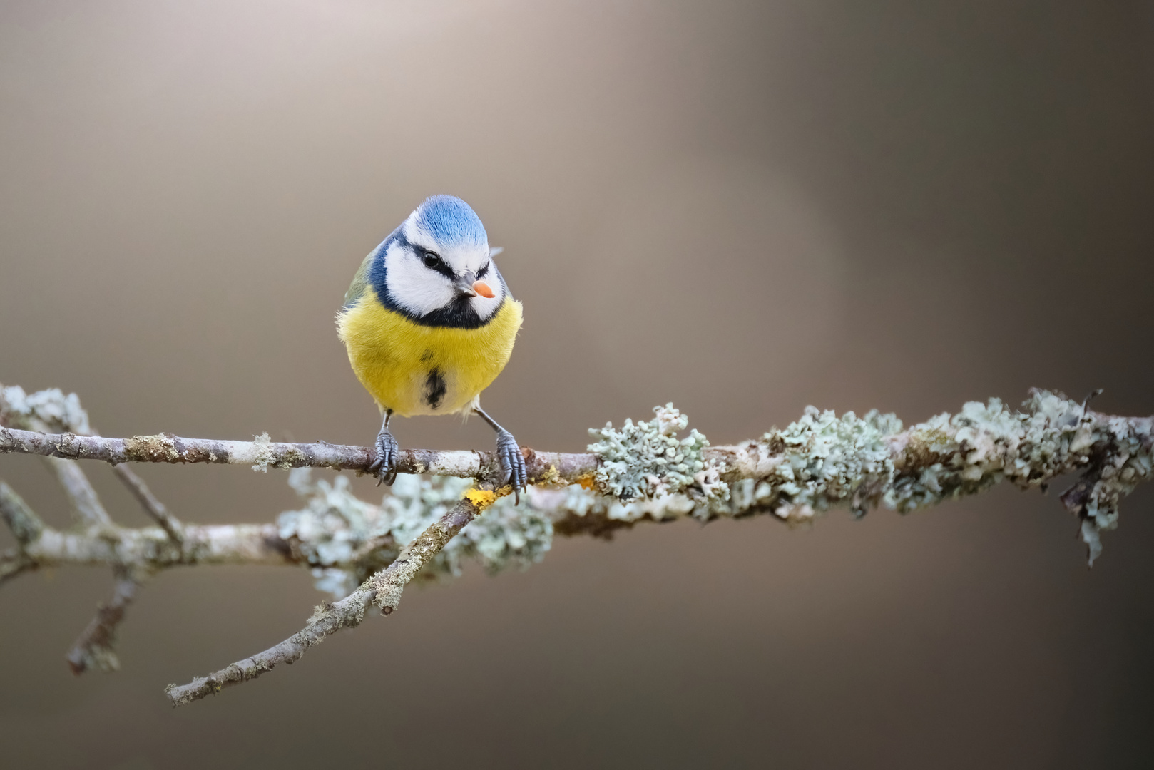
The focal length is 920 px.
viewer distance to the bird (cm): 24.2
gripper opening for the bird (cm): 4.9
